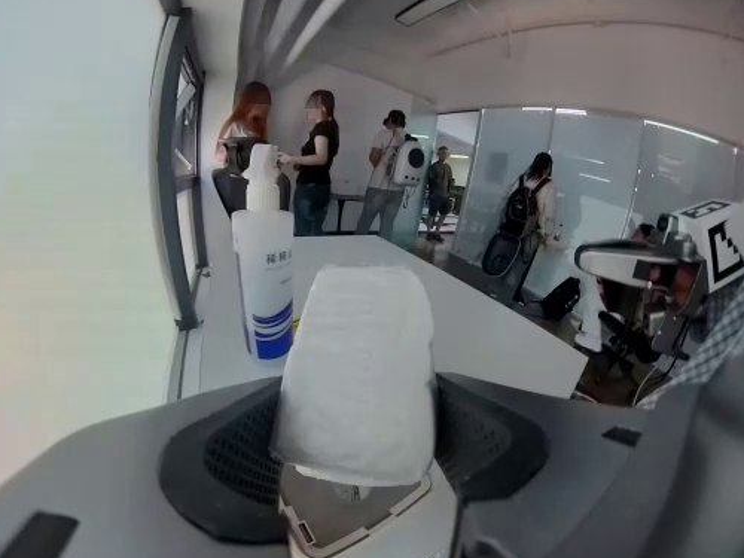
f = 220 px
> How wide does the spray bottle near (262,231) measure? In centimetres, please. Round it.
5 centimeters
